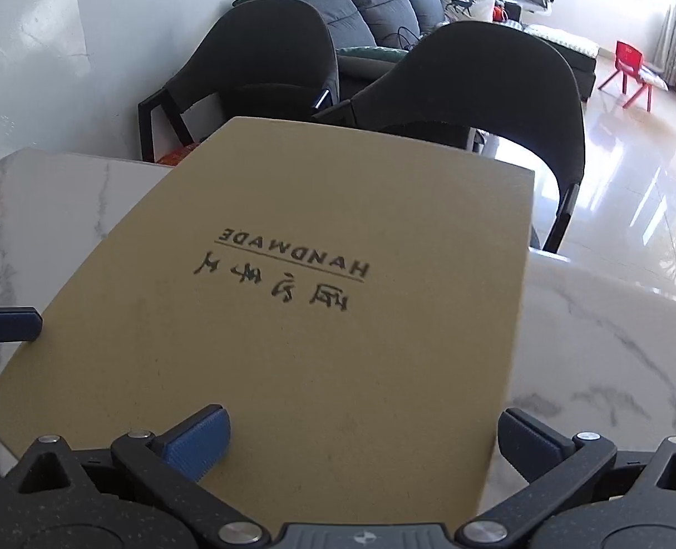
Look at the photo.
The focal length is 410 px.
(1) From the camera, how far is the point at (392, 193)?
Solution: 0.248 m.
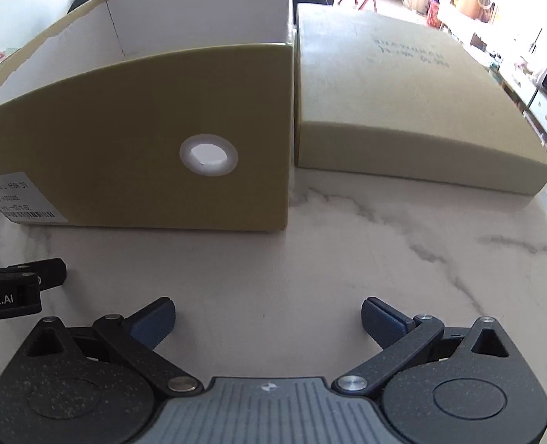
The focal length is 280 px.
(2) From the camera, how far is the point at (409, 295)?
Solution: 0.155 m.
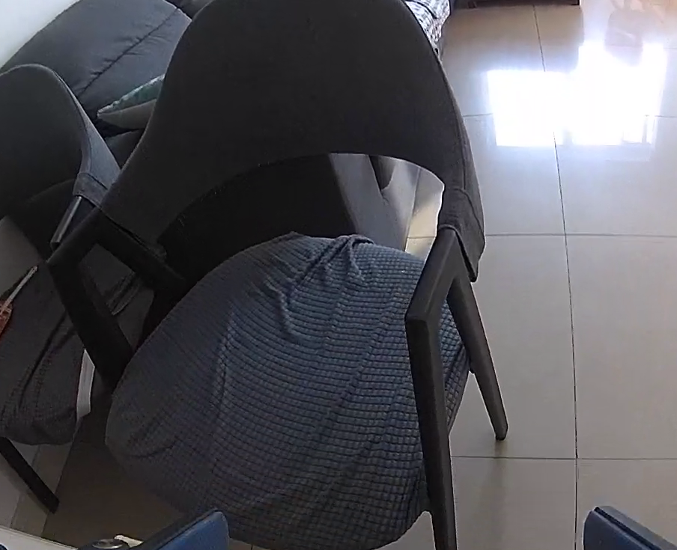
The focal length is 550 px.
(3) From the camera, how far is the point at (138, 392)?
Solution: 0.725 m.
